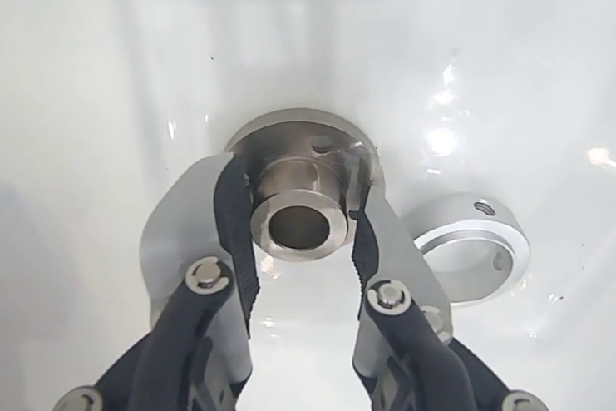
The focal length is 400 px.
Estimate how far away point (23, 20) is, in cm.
10.7
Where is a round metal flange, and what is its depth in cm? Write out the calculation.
Position in the image: (310, 166)
Opposite edges: (288, 110), (332, 251)
Apparent size = sqrt((332 - 288)**2 + (251 - 110)**2) = 148 px
True size ~ 4.6 cm
Depth = focal length * true size / apparent size = 400 * 4.6 / 148 = 12.4 cm
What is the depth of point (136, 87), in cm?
11.9
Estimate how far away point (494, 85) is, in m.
0.116
